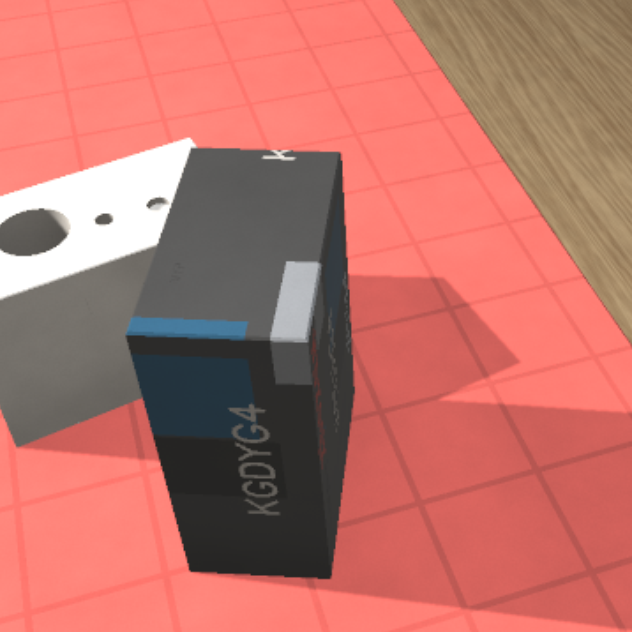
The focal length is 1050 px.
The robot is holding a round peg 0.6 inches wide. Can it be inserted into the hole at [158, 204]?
no
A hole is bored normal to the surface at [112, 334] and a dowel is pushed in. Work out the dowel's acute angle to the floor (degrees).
about 0 deg
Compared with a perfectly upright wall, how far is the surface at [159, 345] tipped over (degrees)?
about 1 deg
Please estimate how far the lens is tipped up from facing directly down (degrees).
about 46 deg
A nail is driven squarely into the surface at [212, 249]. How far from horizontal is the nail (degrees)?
about 90 deg
